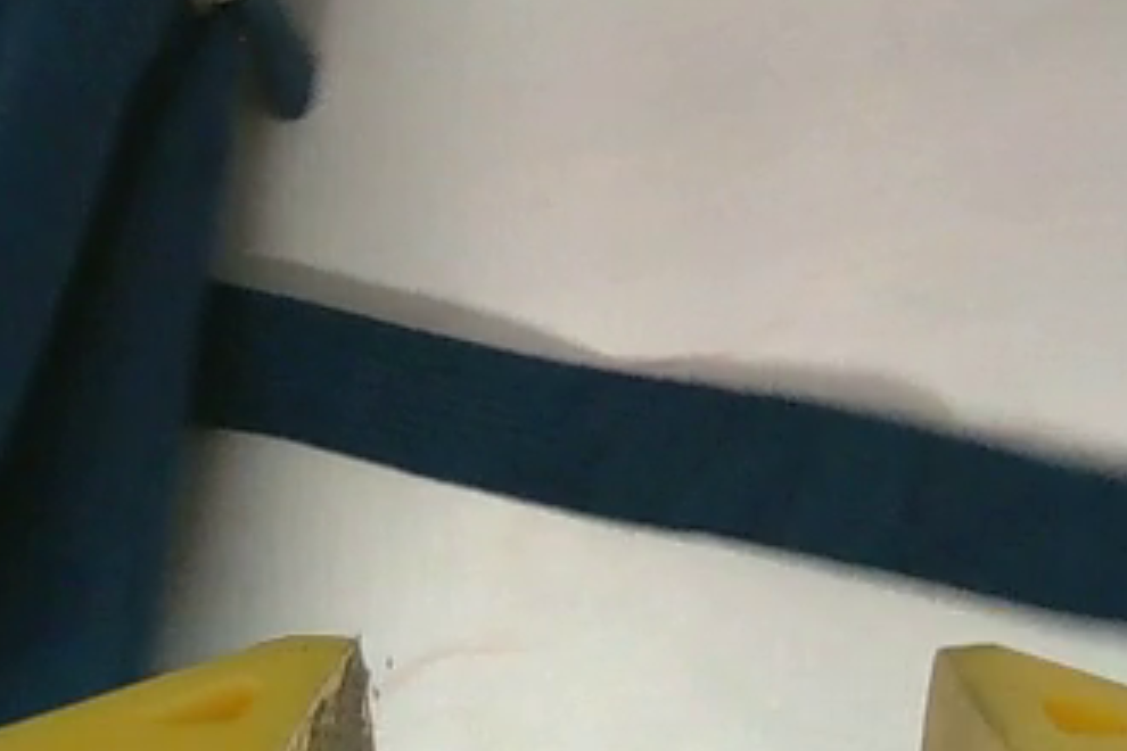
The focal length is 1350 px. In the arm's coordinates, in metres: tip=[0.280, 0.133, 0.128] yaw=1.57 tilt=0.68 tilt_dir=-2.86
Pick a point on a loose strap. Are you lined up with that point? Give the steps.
Loose strap: at (739, 479)
Where the gripper would land, going straight down: (810, 584)
Error right in the image ≈ -0.010 m
Error up in the image ≈ 0.015 m
Image right, in the arm's axes = (cos(yaw), sin(yaw)) = (cos(1.57), sin(1.57)) = (0.001, 1.000)
Image up, in the arm's axes = (-sin(yaw), cos(yaw)) = (-1.000, 0.001)
Move = error right × image right + error up × image up = -0.010 × (0.001, 1.000) + 0.015 × (-1.000, 0.001) = (-0.015, -0.010) m
Goal = tip + move = (0.280, 0.133) + (-0.015, -0.010) = (0.265, 0.123) m
Distance to move = √((-0.015)² + (-0.010)²) = 0.018 m
Lined up (within 0.02 m)? 0.018 < 0.02, so yes
